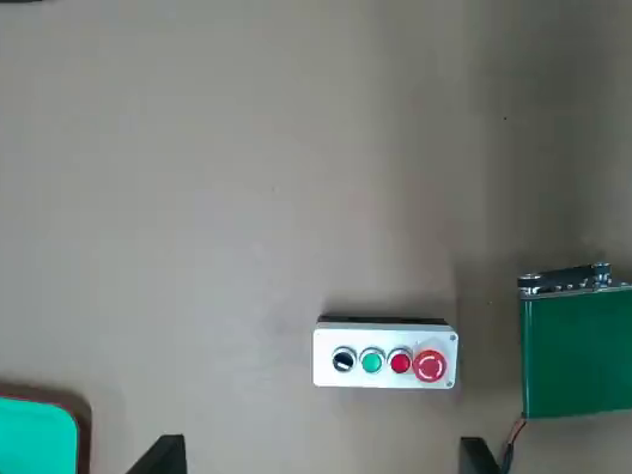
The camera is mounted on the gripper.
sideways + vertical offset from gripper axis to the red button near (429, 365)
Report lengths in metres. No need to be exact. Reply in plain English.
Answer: The alignment correction needed for the red button near (429, 365) in the gripper frame is 0.09 m to the right and 0.08 m down.
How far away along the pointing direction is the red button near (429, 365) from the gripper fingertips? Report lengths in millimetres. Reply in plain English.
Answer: Along the gripper's pointing direction, the red button near (429, 365) lies ahead of the fingertips by 369 mm.
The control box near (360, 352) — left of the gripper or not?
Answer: No.
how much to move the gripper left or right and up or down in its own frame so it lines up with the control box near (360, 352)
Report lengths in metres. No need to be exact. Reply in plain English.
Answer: To line the gripper up with the control box near (360, 352) in its own frame, it should move 0.01 m to the right and 0.07 m down.
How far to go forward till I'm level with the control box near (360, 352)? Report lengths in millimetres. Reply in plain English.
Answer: Moving straight along its axis, the tool tip reaches the level of the control box near (360, 352) after 385 mm.
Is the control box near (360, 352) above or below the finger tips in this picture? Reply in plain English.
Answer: The control box near (360, 352) appears above the finger tips in the picture.
